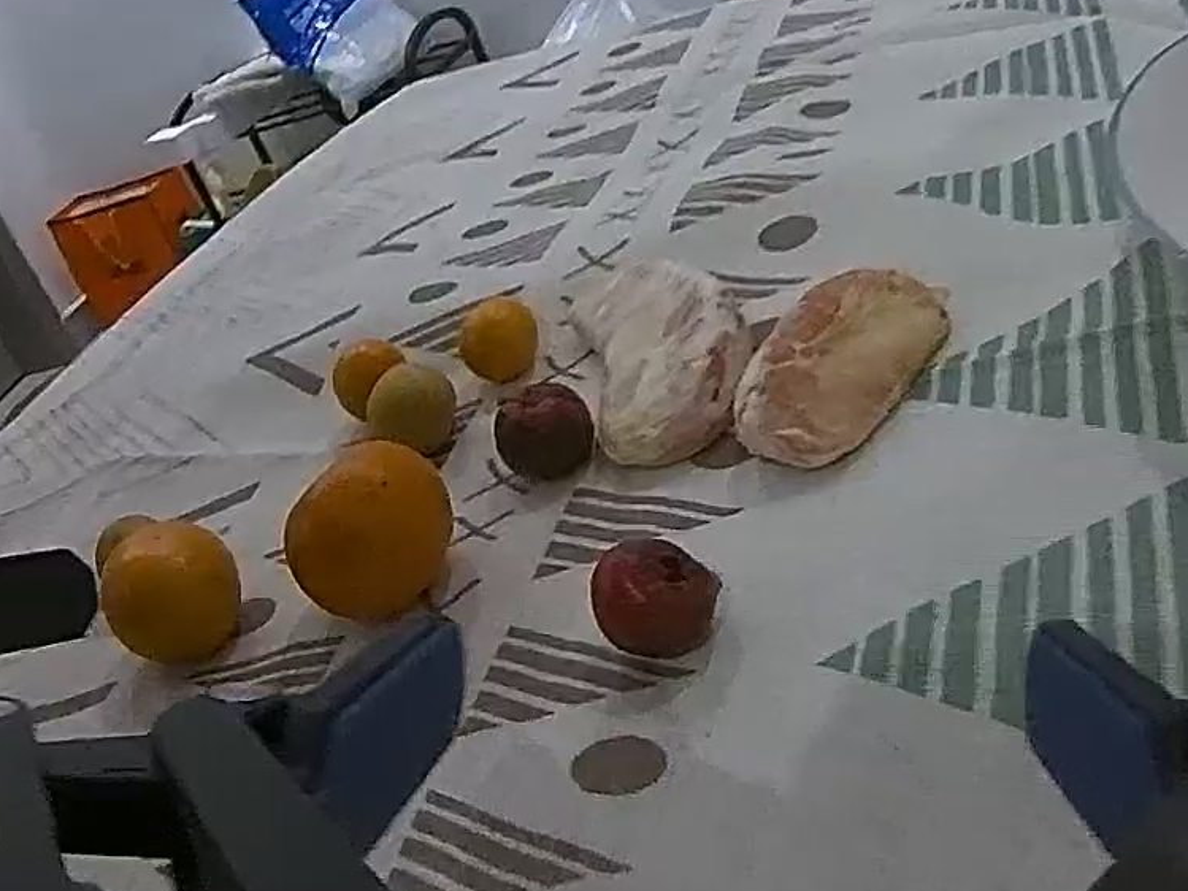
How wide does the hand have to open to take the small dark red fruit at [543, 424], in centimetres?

roughly 2.6 cm

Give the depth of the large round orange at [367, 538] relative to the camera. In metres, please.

roughly 0.260 m

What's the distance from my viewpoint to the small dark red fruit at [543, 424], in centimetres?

roughly 29.7 cm

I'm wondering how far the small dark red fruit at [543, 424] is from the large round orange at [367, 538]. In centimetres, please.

roughly 5.7 cm

